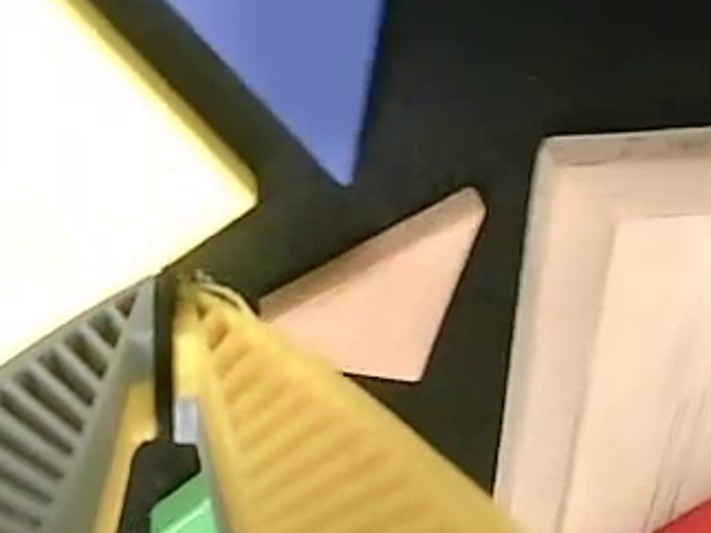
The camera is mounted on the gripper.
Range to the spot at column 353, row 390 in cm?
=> Looks like 11.2 cm.
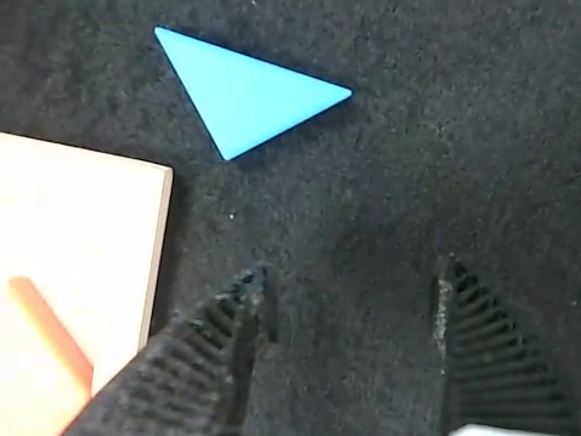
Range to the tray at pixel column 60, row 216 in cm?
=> Looks like 14.2 cm.
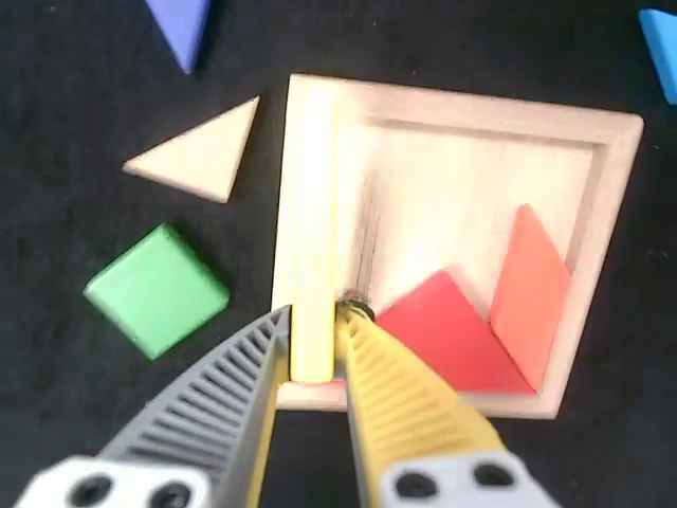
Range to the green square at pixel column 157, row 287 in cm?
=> Looks like 17.2 cm.
